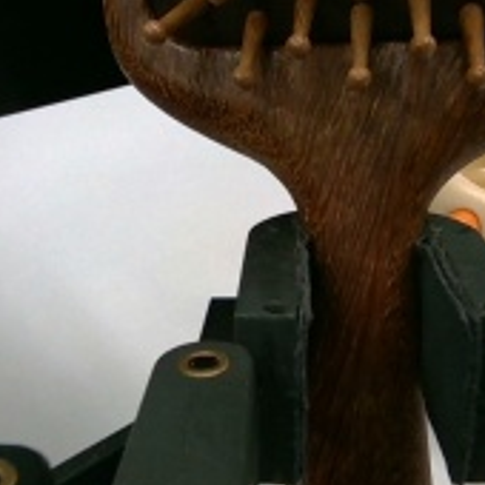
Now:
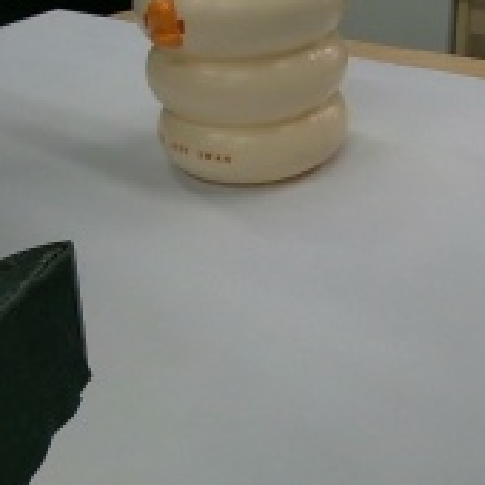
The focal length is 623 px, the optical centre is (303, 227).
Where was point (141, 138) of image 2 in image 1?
hidden
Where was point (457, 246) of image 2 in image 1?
out of view
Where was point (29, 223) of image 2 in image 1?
hidden
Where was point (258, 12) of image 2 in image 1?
out of view
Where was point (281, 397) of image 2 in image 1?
out of view
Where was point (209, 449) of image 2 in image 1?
out of view
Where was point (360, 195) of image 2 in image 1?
out of view
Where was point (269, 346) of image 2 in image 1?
out of view
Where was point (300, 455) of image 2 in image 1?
out of view
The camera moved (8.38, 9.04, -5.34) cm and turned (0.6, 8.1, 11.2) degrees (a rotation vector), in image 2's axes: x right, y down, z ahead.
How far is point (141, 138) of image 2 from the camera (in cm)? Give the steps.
Same point in image 1: hidden, so can't triangulate
Depth by eye ≈ 37.3 cm
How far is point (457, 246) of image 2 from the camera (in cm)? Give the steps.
Same point in image 1: out of view, so can't triangulate
Depth by eye ≈ 26.3 cm
